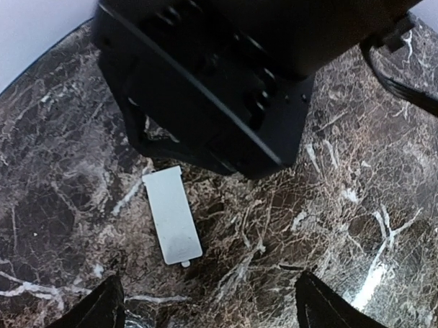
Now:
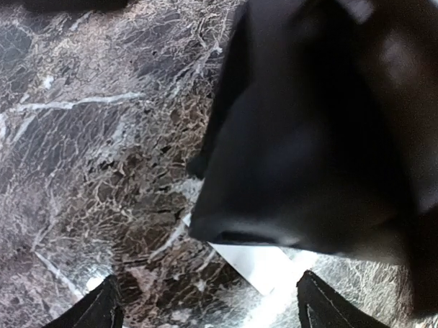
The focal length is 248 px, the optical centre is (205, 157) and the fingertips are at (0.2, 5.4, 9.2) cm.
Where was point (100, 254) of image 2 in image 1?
out of view
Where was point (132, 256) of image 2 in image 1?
out of view
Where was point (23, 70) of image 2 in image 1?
[71, 251]
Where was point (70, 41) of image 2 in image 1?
[114, 229]
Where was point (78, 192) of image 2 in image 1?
out of view
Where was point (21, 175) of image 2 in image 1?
out of view
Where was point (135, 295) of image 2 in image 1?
out of view
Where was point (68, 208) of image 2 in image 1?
out of view
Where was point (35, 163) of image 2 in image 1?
out of view
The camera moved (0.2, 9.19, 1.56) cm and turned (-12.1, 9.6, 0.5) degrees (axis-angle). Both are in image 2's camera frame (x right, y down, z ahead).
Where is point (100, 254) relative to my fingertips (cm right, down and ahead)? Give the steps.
In image 1: out of view, so can't triangulate
Depth by eye ~ 11.2 cm
Right of the camera ~ -5.3 cm
Down from the camera ~ 5.0 cm
From the fingertips = (right, down, depth) - fingertips = (-5.3, 5.0, 11.2) - (0.2, 5.4, 9.2) = (-5.5, -0.4, 2.0) cm
Between the fingers? no
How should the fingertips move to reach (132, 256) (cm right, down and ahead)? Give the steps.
In image 1: out of view, so can't triangulate
Depth by eye ~ 11.5 cm
Right of the camera ~ -3.7 cm
Down from the camera ~ 5.0 cm
From the fingertips = (right, down, depth) - fingertips = (-3.7, 5.0, 11.5) - (0.2, 5.4, 9.2) = (-3.9, -0.4, 2.3) cm
Between the fingers? no
